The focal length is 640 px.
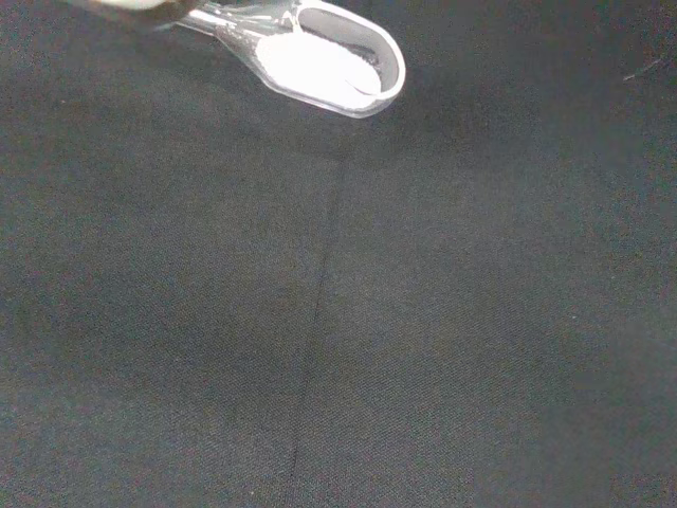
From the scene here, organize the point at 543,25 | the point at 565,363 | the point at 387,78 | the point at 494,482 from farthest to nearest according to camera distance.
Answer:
the point at 543,25
the point at 387,78
the point at 565,363
the point at 494,482

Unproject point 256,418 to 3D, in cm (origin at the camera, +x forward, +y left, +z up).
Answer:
(20.0, 2.6, -5.1)

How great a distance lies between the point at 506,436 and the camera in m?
0.212

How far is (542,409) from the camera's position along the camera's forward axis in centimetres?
21.8

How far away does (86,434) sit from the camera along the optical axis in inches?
7.49

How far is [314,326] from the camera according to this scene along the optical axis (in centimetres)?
21.5

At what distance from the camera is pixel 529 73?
0.275 metres

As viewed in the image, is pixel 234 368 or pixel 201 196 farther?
pixel 201 196

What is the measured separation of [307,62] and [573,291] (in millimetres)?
131

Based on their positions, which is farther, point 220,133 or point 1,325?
point 220,133

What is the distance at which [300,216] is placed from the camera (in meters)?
0.230

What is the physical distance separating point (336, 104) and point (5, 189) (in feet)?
0.389

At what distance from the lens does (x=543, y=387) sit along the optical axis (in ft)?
0.725

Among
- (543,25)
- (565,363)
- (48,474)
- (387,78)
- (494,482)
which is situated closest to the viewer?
(48,474)

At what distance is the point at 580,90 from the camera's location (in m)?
0.276

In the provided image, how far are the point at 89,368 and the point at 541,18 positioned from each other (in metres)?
0.234

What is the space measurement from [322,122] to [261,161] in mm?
30

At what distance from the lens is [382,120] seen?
0.827 feet

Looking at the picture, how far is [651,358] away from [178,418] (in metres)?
0.164

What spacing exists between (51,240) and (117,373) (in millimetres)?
50

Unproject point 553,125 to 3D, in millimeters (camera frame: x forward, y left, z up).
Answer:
(266, -87, 53)

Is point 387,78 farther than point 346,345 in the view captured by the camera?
Yes

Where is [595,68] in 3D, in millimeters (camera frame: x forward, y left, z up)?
(283, -110, 81)
